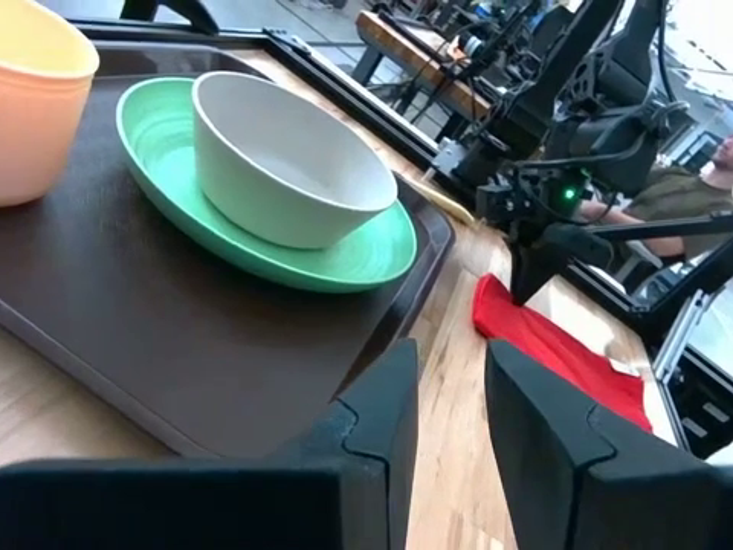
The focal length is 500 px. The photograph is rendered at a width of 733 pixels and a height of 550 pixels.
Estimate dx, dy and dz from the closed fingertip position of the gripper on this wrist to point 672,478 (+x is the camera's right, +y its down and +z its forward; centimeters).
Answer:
(0.6, -0.2, -6.8)

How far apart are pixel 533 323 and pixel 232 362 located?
372 millimetres

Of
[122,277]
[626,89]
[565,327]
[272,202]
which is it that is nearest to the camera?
[122,277]

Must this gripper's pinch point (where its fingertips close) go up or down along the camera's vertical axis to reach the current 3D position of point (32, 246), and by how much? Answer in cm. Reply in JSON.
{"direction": "up", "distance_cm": 3.5}

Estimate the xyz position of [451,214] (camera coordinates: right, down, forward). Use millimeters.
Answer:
(120, -85, 690)

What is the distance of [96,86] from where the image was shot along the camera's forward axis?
0.442 m

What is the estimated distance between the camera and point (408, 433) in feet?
0.275

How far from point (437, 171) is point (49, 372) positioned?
0.596 metres

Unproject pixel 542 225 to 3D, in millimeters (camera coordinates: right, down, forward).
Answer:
(188, -53, 512)

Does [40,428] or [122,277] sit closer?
[40,428]

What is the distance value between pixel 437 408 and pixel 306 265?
14.8cm

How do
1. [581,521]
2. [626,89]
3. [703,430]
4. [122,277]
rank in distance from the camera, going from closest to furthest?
[581,521], [122,277], [626,89], [703,430]

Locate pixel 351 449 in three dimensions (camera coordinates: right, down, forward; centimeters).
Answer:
(-0.2, 2.2, 6.2)

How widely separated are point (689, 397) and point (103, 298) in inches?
33.18

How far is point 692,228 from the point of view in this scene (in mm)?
665

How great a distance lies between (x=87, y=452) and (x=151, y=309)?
0.301ft

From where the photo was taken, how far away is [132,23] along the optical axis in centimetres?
54.0

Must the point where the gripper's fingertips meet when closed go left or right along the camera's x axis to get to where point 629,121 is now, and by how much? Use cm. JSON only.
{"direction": "right", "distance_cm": 23.5}

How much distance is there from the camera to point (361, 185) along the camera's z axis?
45.1 centimetres

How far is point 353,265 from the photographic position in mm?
412

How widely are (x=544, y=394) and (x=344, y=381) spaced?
10.33 inches

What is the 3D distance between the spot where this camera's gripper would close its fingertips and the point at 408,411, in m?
0.031

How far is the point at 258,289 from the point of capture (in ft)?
1.170

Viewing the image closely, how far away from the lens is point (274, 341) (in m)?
0.326

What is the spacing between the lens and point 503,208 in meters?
0.519

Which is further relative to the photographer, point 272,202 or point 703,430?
point 703,430
